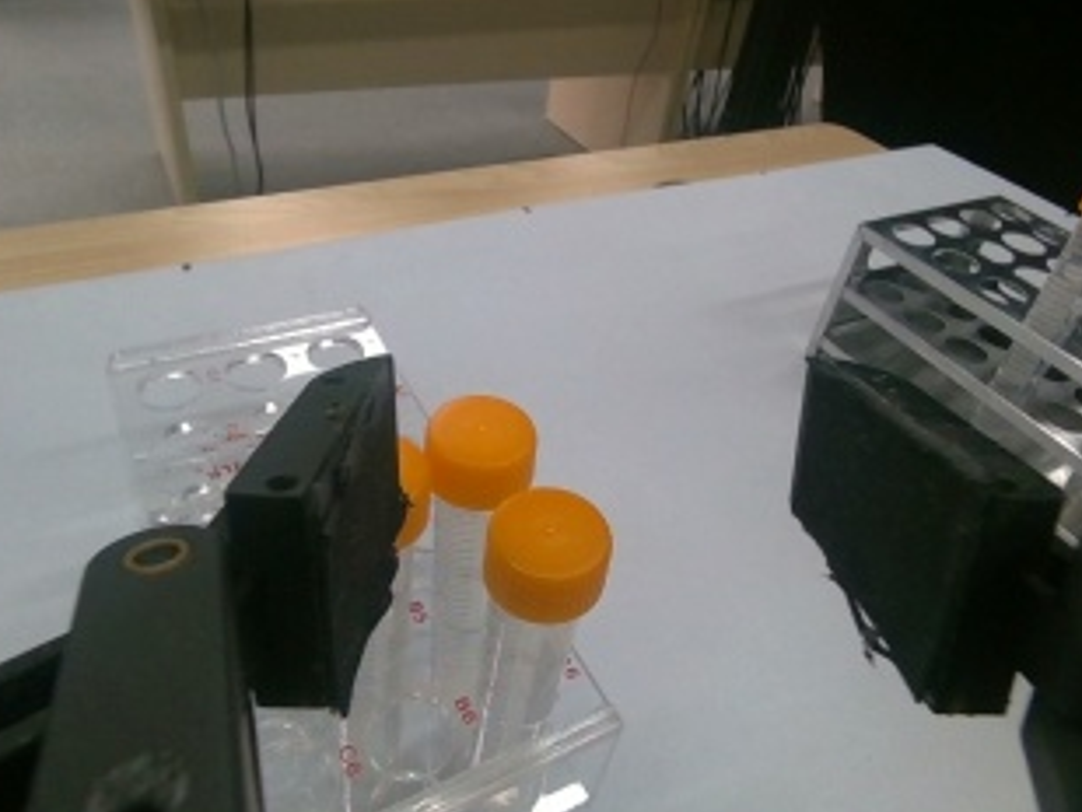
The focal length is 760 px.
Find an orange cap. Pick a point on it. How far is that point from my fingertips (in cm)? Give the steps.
Where the fingertips would meet: at (589, 416), depth ~ 11.2 cm
Orange cap: at (551, 544), depth ~ 12.3 cm
Ahead = object depth - fingertip depth = 12.3 - 11.2 = 1.1 cm
Right of the fingertips ~ -0.5 cm
Down from the fingertips ~ 2.1 cm
Straight-line distance = sqrt(ahead**2 + right**2 + down**2) = sqrt(1.1**2 + (-0.5)**2 + 2.1**2) = 2.4 cm
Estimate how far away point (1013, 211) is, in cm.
37.0
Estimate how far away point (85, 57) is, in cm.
247.5
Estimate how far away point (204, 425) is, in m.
0.207
